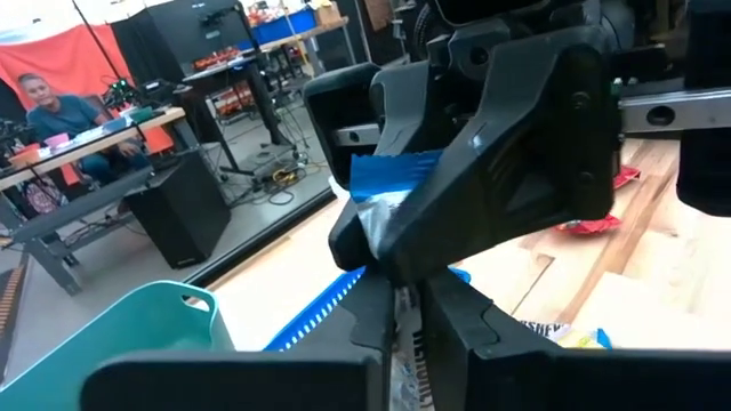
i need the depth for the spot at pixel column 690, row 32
~98 mm
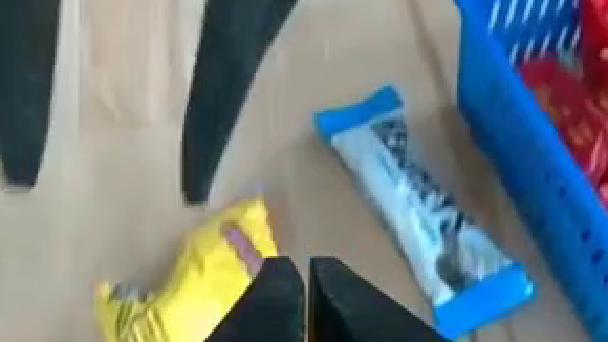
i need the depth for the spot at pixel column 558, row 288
~241 mm
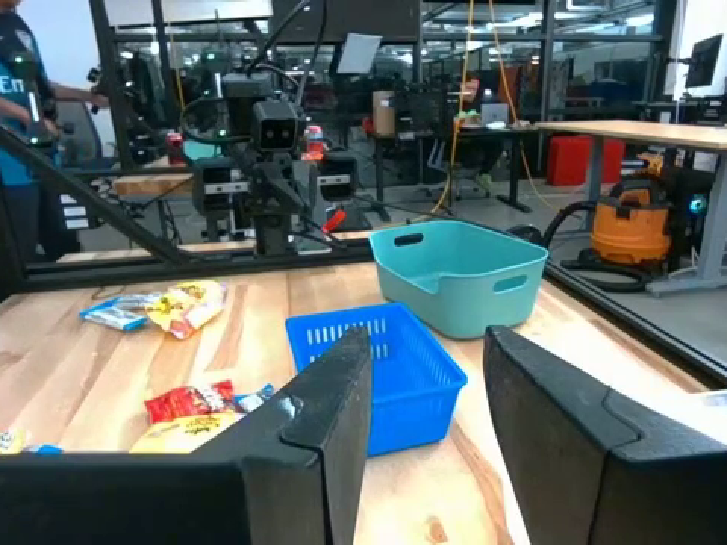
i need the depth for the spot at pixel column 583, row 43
~4429 mm
